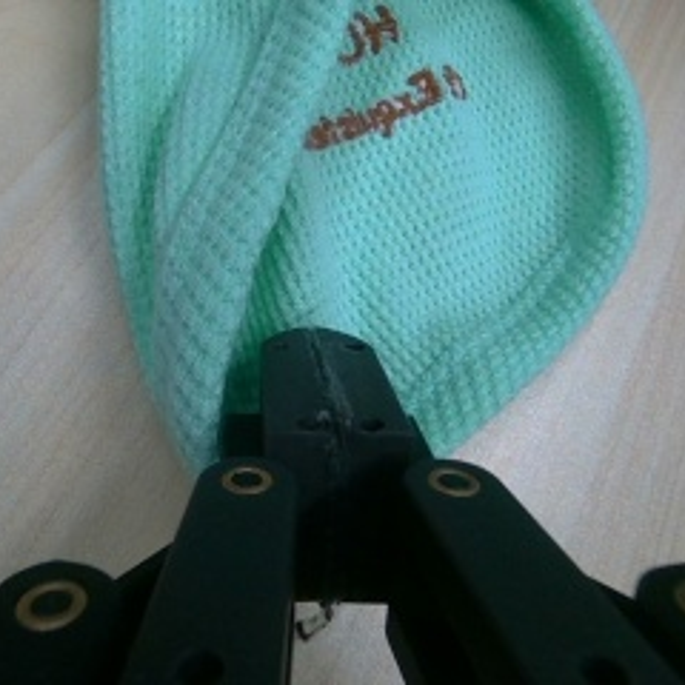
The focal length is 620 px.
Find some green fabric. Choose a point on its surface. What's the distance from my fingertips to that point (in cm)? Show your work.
Where the fingertips would meet: pixel (309, 383), depth: about 11.4 cm
Green fabric: pixel (375, 161), depth: about 11.0 cm
Forward = object depth - fingertip depth = 11.0 - 11.4 = -0.4 cm
Right of the fingertips: about 1.1 cm
Down from the fingertips: about -4.0 cm
Straight-line distance = sqrt(forward^2 + right^2 + down^2) = sqrt((-0.4)^2 + 1.1^2 + (-4.0)^2) = 4.2 cm
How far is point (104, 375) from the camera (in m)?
0.111
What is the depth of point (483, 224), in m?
0.113
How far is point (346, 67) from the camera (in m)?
0.112
